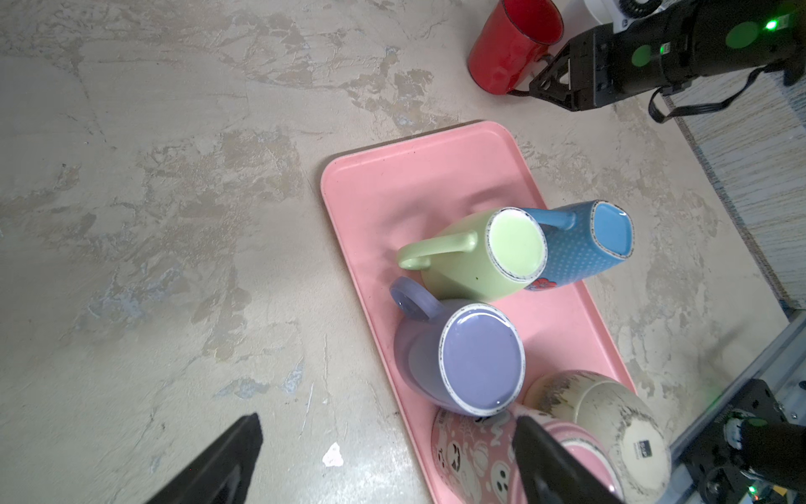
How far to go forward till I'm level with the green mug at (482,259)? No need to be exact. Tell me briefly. 0.13m in the pointing direction.
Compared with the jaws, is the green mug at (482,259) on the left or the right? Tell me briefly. Going by the photo, right.
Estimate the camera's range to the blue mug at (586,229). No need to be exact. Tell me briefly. Depth: 0.25m.
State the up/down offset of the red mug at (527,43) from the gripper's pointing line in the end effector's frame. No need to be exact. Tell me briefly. That's 0.14m up, gripper frame.
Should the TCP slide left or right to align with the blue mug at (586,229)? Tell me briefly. I'd say right.
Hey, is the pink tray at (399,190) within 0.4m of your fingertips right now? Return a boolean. true
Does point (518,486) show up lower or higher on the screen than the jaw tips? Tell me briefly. In the image, point (518,486) appears lower than the jaw tips.
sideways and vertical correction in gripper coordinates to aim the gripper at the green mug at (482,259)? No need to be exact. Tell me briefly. Shift 0.08m right and 0.02m down.
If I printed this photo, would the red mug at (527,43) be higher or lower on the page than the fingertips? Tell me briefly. The red mug at (527,43) is higher in the photo.
